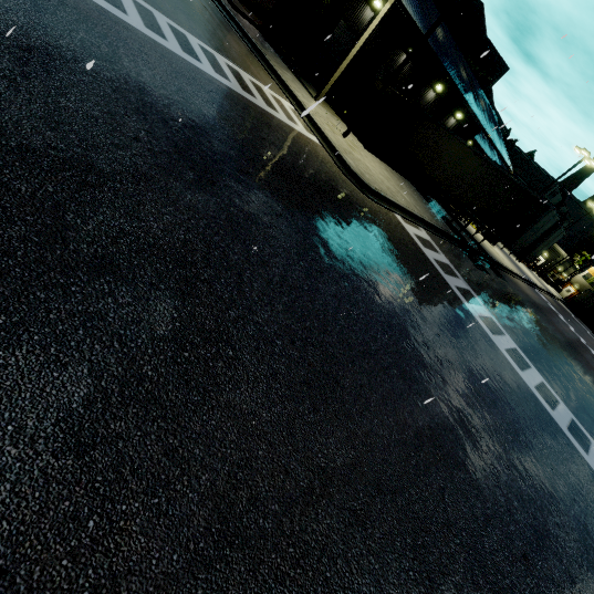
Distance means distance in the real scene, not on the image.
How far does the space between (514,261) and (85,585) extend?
1936 inches

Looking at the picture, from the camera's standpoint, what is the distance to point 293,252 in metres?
6.35

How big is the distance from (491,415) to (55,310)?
8075mm

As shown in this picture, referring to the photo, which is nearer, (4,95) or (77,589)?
(77,589)

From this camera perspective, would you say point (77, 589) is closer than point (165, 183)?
Yes

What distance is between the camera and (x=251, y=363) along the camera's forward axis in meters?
3.93

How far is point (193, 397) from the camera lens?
318 centimetres

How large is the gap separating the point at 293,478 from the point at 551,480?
7.06 m

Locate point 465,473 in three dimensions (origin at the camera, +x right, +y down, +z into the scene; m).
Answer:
(2.55, 2.69, 5.37)

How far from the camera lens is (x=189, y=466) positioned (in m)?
2.78

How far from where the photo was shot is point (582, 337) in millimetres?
38943

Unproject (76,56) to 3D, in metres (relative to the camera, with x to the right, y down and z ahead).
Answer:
(-3.57, -3.89, 5.75)

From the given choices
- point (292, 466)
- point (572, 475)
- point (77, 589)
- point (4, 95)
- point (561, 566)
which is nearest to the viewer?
point (77, 589)

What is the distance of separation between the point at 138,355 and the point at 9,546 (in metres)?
1.48

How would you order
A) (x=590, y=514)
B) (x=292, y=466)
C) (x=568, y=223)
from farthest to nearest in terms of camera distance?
(x=568, y=223), (x=590, y=514), (x=292, y=466)

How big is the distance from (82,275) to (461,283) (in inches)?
560

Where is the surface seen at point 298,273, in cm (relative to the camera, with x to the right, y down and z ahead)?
(1, -39, 595)

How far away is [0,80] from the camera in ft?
13.8

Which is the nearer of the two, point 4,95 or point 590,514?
point 4,95

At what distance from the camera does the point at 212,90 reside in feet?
30.5

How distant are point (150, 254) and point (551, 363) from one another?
60.6ft

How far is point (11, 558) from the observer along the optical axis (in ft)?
6.13

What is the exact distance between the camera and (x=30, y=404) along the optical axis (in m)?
2.36
